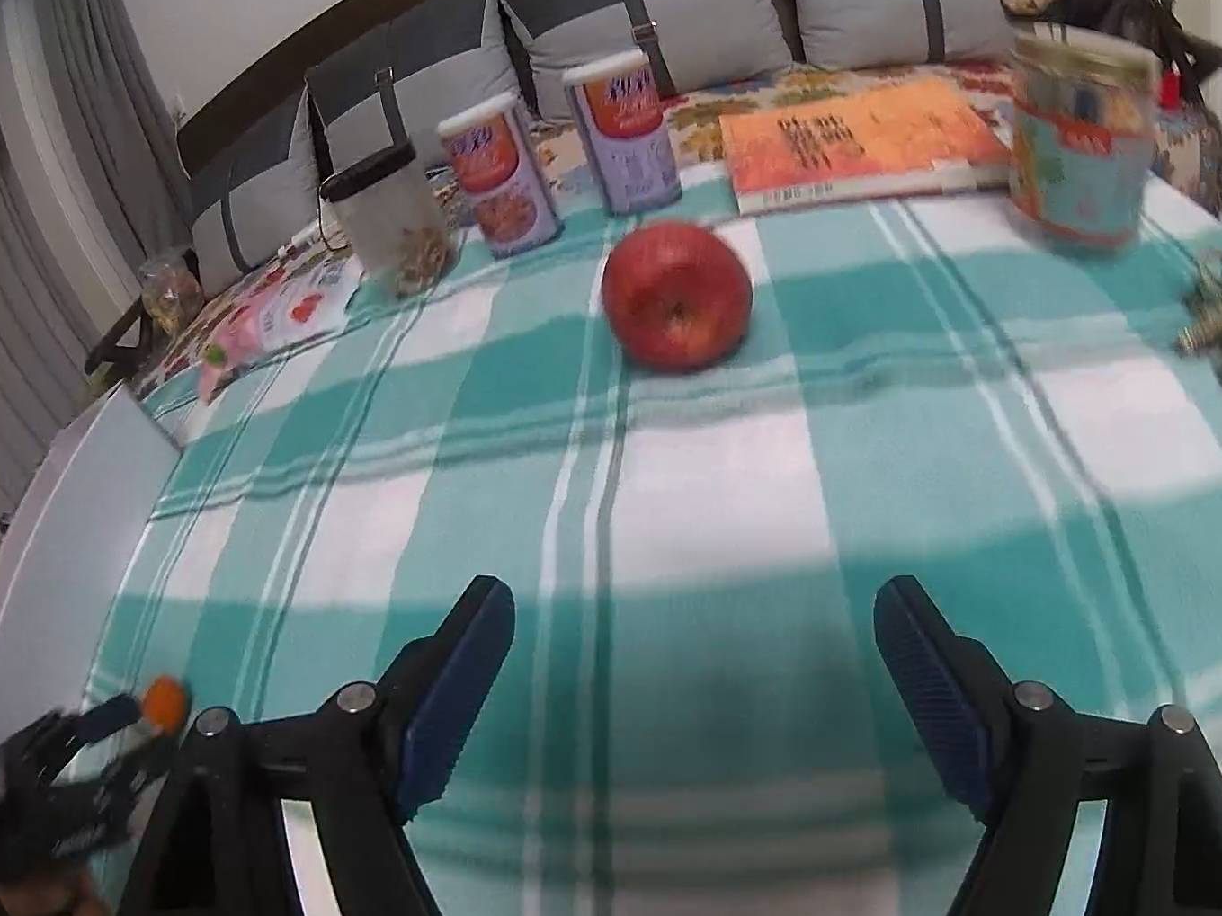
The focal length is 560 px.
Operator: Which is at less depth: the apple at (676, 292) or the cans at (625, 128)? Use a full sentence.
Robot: Of the apple at (676, 292) and the cans at (625, 128), the lower depth value goes to the apple.
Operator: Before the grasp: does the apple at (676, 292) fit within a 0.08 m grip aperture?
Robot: yes
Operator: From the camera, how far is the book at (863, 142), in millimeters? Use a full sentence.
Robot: The camera sees the book at (863, 142) at a depth of 346 mm.
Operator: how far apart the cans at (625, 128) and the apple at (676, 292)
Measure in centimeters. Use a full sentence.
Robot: The apple at (676, 292) lies at a distance from the cans at (625, 128) of about 20.5 cm.
